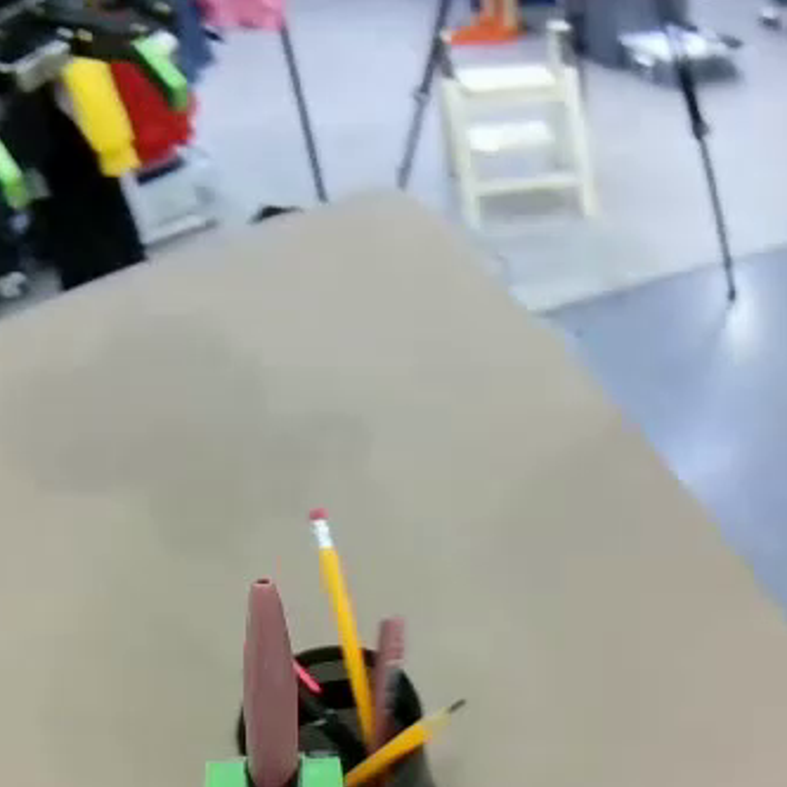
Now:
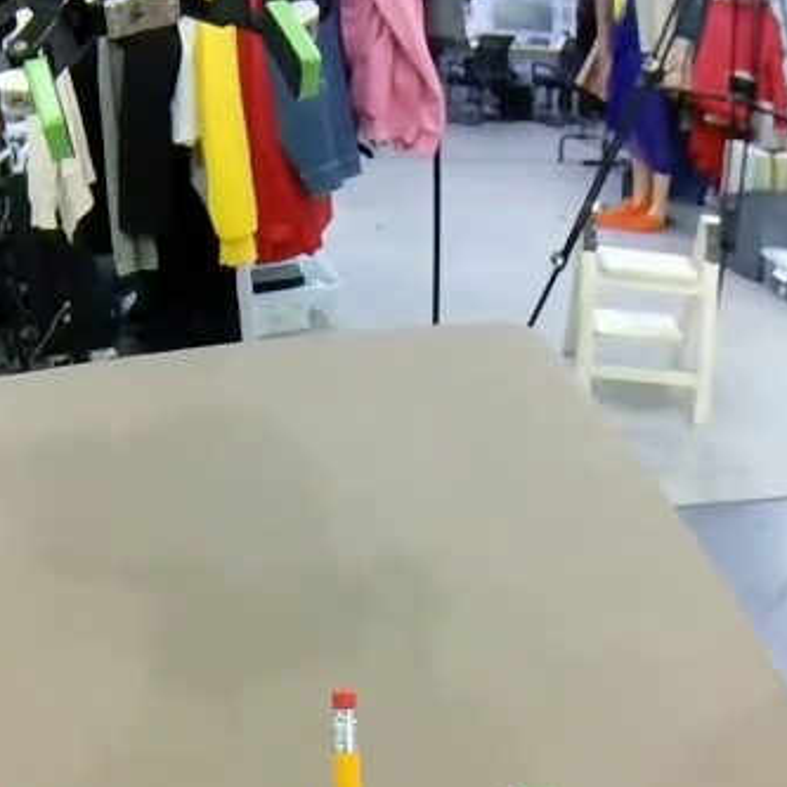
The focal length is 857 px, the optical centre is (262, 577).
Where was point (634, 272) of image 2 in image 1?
[496, 90]
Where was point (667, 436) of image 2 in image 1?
[561, 235]
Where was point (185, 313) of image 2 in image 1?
[77, 224]
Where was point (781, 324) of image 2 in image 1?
[652, 107]
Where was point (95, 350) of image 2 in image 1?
[1, 278]
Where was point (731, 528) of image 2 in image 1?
[637, 309]
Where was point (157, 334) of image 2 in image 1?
[57, 251]
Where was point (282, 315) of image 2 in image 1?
[170, 198]
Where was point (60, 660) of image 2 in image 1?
[89, 556]
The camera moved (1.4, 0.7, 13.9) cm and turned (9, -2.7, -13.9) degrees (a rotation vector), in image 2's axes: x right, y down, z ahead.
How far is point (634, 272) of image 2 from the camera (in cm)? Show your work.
In image 1: (496, 90)
Lens distortion: too large to triangulate
Depth by eye ≈ 215.8 cm
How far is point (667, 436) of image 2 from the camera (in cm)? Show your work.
In image 1: (561, 235)
Lens distortion: too large to triangulate
Depth by eye ≈ 235.5 cm
